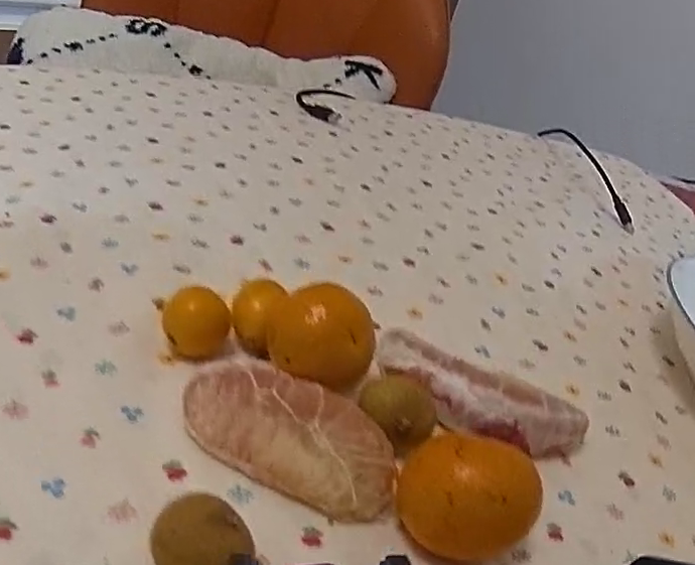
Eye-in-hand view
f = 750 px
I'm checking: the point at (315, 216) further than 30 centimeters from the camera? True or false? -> True.
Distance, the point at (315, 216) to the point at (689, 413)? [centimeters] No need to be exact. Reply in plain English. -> Measured point to point, the point at (315, 216) and the point at (689, 413) are 22 centimeters apart.
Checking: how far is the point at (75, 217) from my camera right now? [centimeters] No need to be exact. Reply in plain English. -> The point at (75, 217) has a depth from the camera of 33 centimeters.
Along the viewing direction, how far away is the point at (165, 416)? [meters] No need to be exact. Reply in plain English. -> The point at (165, 416) is at a depth of 0.24 meters.
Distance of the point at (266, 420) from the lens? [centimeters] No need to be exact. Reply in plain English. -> The camera is separated from the point at (266, 420) by 23 centimeters.
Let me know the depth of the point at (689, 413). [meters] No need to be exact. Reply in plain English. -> The range from the camera to the point at (689, 413) is 0.35 meters.
